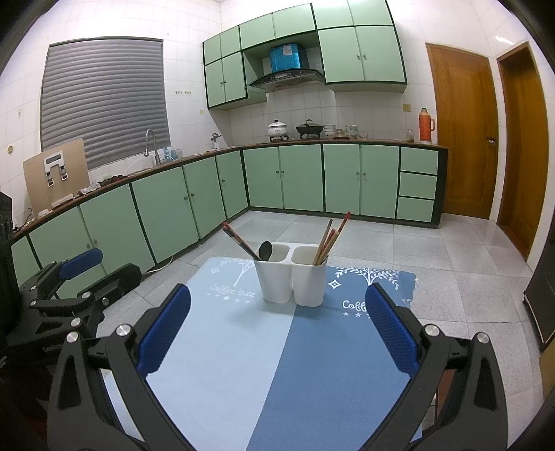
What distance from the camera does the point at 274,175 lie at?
2237 millimetres

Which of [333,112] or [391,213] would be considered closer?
[391,213]

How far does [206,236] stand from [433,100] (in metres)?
2.83

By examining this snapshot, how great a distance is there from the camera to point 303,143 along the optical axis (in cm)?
194.0

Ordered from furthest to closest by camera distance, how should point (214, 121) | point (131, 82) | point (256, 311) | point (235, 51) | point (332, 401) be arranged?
point (214, 121), point (235, 51), point (131, 82), point (256, 311), point (332, 401)

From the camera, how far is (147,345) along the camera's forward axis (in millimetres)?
61

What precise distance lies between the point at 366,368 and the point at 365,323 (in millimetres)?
110

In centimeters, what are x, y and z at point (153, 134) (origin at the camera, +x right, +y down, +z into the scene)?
(-117.8, -87.8, 162.3)

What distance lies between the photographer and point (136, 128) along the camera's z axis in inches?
62.57

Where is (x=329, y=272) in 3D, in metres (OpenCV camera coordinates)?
(0.138, 0.121, 0.548)

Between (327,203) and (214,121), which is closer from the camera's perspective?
(327,203)

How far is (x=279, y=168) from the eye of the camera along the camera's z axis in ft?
7.16

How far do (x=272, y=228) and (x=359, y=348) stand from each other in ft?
5.76

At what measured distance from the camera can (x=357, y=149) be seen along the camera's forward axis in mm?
1727

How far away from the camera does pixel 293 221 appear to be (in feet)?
7.02

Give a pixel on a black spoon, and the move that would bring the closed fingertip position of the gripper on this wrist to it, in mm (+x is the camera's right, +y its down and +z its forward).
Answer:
(265, 250), offset (-28, 17, 344)

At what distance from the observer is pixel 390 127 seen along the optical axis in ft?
6.24

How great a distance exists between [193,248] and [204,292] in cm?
143.8
